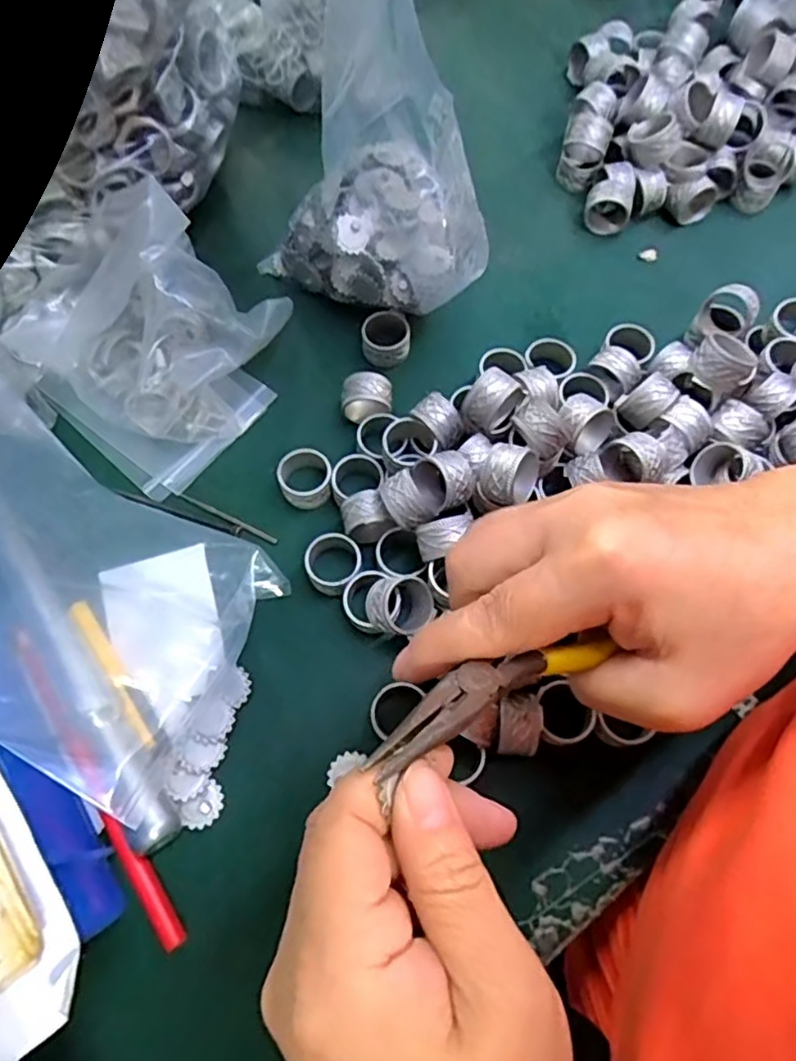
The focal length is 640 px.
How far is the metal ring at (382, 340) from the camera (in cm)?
37.3
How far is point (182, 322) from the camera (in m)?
0.296
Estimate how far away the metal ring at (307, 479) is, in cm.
33.8
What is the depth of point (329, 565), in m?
0.310
